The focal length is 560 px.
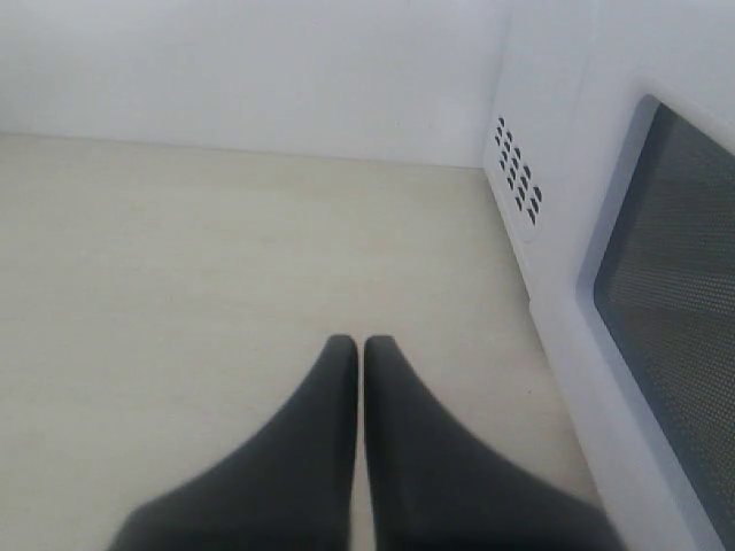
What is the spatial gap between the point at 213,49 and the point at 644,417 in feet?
1.777

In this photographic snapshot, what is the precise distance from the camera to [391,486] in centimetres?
6.4

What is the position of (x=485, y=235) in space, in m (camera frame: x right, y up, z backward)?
(0.117, 0.014, -0.550)

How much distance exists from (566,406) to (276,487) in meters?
0.330

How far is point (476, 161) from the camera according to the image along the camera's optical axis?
673mm

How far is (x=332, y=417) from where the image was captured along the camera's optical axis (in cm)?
8.0

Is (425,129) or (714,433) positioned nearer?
(714,433)

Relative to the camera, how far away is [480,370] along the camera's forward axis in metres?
0.395

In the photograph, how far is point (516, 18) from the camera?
56.0 centimetres

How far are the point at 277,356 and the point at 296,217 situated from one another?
0.650ft

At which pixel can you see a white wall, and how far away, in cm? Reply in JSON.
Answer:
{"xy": [231, 69], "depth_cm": 62.5}

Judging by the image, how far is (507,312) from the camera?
0.451 m

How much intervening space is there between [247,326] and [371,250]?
145 mm

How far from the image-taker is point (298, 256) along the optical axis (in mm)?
502

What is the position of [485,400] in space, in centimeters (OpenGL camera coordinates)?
(7.9, -9.9, -37.3)

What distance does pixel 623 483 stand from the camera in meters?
0.271

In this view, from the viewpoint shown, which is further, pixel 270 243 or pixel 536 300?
pixel 270 243

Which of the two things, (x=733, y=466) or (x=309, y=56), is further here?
(x=309, y=56)
